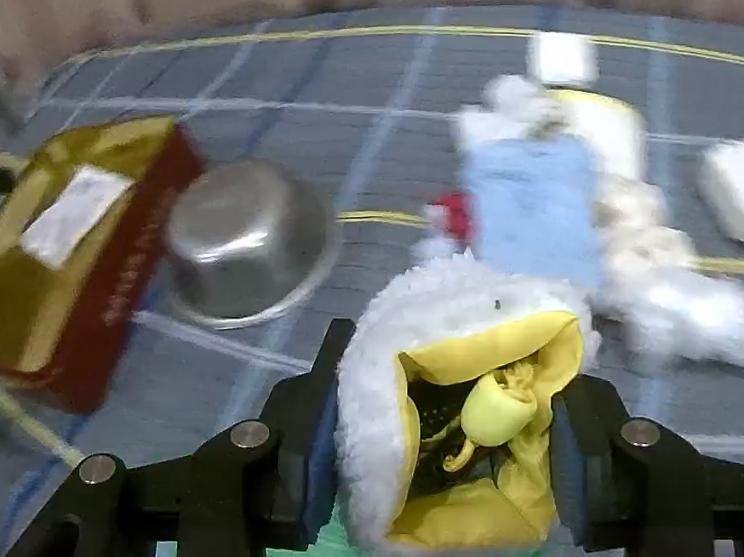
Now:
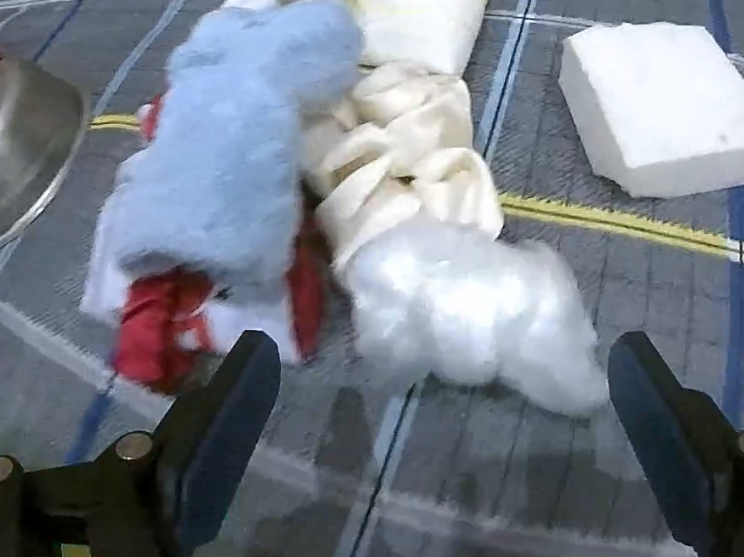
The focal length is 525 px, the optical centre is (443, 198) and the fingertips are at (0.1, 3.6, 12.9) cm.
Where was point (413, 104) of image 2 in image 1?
[630, 202]
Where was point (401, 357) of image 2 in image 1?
[670, 349]
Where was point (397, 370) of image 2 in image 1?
[666, 357]
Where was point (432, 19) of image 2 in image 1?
[619, 144]
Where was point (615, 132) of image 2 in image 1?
out of view
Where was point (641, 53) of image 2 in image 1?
out of view
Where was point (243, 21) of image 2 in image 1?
[522, 150]
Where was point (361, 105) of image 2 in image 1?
[599, 205]
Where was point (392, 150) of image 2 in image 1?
[628, 232]
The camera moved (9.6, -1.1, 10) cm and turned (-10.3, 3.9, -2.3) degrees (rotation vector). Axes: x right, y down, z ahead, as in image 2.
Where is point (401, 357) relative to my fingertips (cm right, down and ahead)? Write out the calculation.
Match in image 1: (670, 349)
Lens distortion: too large to triangulate
Depth by eye ≈ 13.9 cm
Right of the camera ≈ -1.1 cm
Down from the camera ≈ 4.4 cm
Offset = (right, down, depth) - fingertips = (-1.1, 4.4, 13.9) - (0.1, 3.6, 12.9) = (-1.2, 0.8, 1.0) cm
Between the fingers? maybe
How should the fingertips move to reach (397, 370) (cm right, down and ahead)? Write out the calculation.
Match in image 1: (666, 357)
Lens distortion: too large to triangulate
Depth by eye ≈ 14.5 cm
Right of the camera ≈ -1.3 cm
Down from the camera ≈ 4.9 cm
Offset = (right, down, depth) - fingertips = (-1.3, 4.9, 14.5) - (0.1, 3.6, 12.9) = (-1.4, 1.3, 1.6) cm
Between the fingers? maybe
